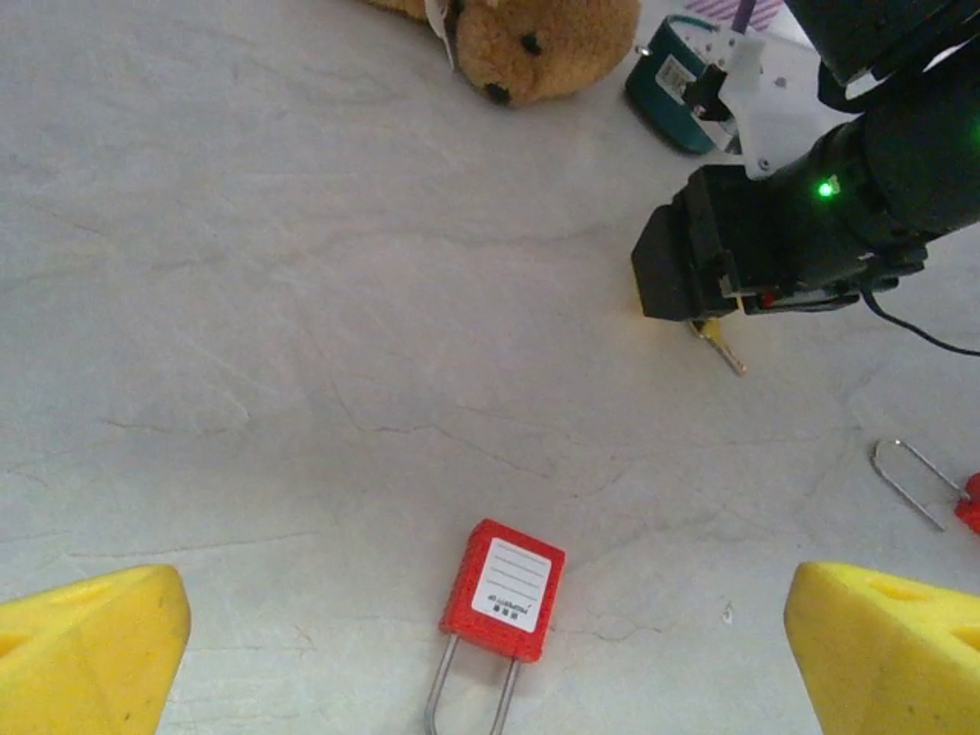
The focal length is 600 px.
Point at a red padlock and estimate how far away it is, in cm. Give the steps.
Position in the image: (503, 588)
Opposite edges: (441, 622), (544, 648)
Size in pixels = sqrt((544 - 441)^2 + (648 - 622)^2) = 106 px
True size ≈ 4.1 cm
Distance from the camera = focal length * true size / size in pixels = 600 * 4.1 / 106 = 23.2 cm
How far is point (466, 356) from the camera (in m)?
0.31
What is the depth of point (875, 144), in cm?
21.4
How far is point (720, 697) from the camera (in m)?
0.26
